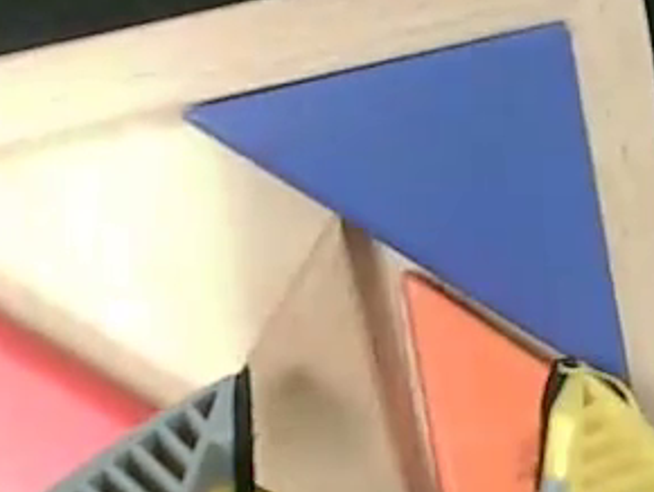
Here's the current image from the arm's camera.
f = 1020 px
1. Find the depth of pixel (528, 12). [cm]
Around 12.7 centimeters.
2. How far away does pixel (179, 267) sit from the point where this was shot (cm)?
Around 13.2 centimeters.
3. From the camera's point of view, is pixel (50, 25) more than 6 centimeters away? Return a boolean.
True
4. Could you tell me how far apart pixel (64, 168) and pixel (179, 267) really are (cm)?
Around 1.9 centimeters.
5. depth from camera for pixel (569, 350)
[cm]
Around 13.6 centimeters.
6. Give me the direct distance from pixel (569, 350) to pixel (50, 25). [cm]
Around 7.8 centimeters.
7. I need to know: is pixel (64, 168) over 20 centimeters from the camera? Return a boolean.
False
